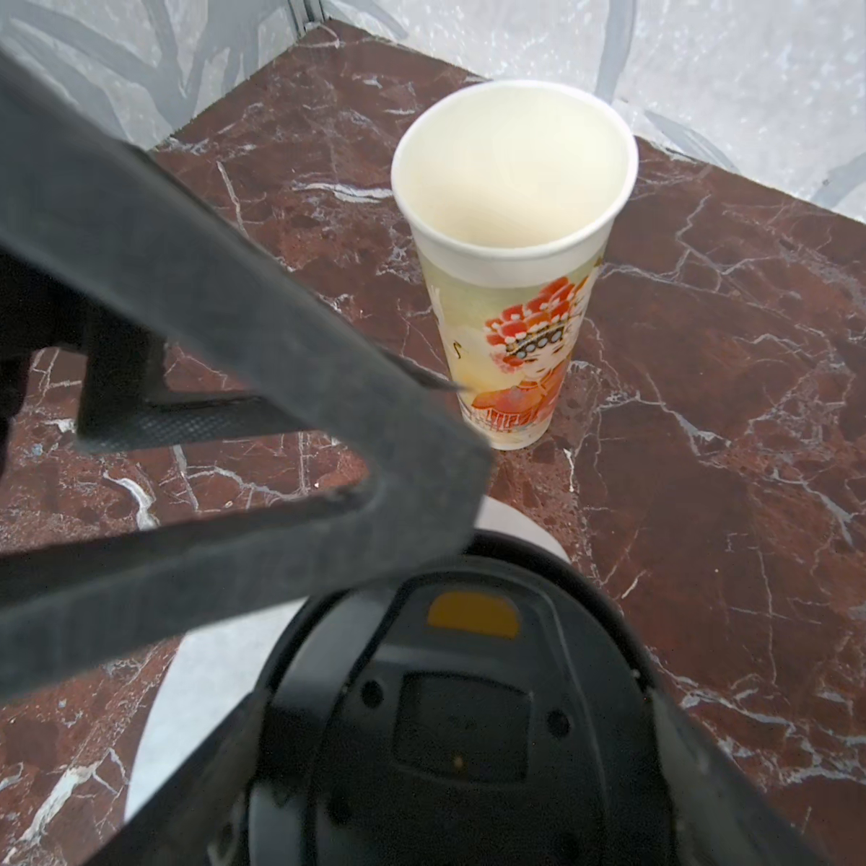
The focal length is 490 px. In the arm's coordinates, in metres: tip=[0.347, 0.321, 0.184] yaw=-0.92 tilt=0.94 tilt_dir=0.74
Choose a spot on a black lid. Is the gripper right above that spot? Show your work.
Black lid: at (451, 712)
Where the gripper would land: (455, 714)
Error right in the picture ≈ 0.000 m
Error up in the picture ≈ 0.000 m
Picture right, in the arm's axes = (cos(yaw), sin(yaw)) = (cos(-0.92), sin(-0.92)) = (0.606, -0.796)
Picture up, in the arm's axes = (-sin(yaw), cos(yaw)) = (0.796, 0.606)
Move = error right × picture right + error up × picture up = 0.000 × (0.606, -0.796) + 0.000 × (0.796, 0.606) = (0.000, 0.000) m
Goal = tip + move = (0.347, 0.321) + (0.000, 0.000) = (0.347, 0.321) m
Distance to move = √(0.000² + 0.000²) = 0.000 m
Lined up (within 0.02 m)? 0.000 < 0.02, so yes
